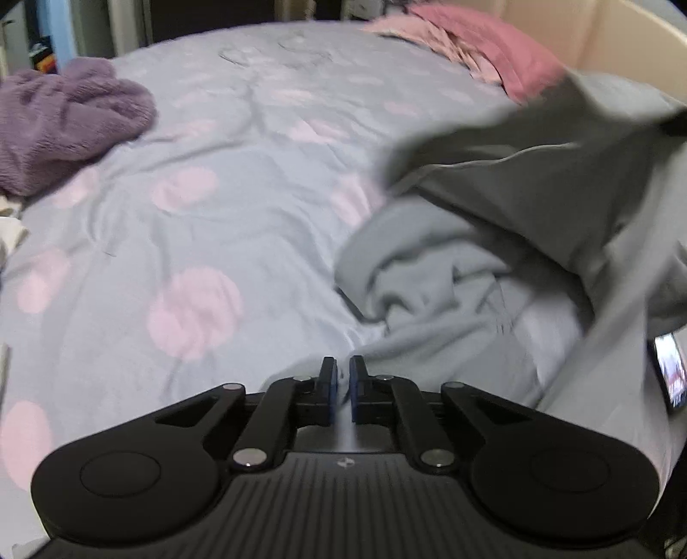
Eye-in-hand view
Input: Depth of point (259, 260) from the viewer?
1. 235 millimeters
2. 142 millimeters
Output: 1. 235 millimeters
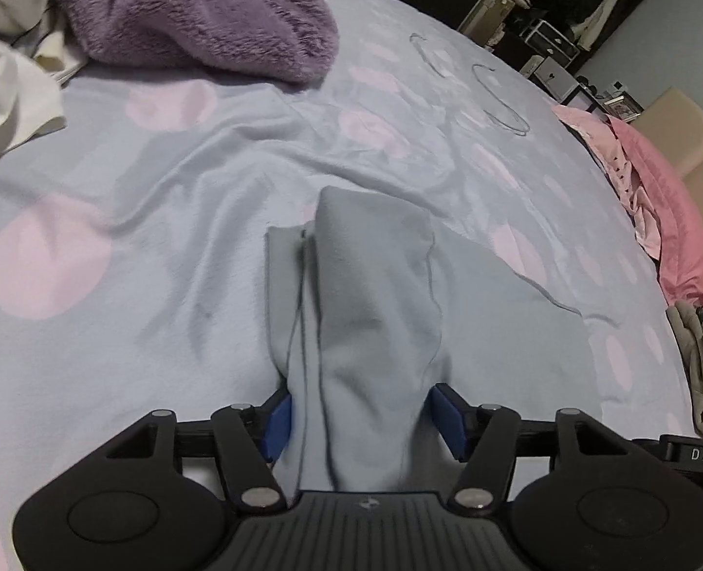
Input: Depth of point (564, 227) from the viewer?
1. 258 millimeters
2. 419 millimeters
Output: 2. 419 millimeters
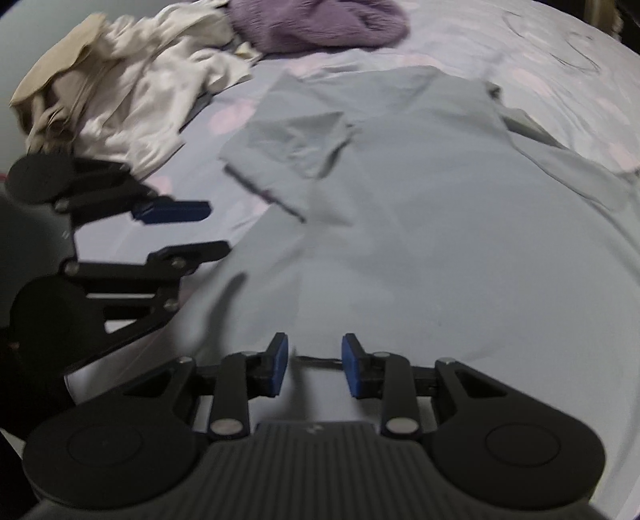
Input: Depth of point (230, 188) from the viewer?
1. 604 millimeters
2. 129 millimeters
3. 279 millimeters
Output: 3. 279 millimeters
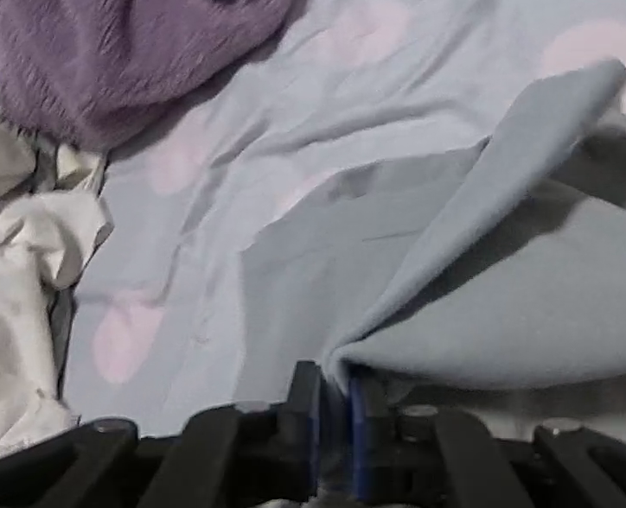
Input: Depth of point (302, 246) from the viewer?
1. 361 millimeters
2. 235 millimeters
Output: 1. 361 millimeters
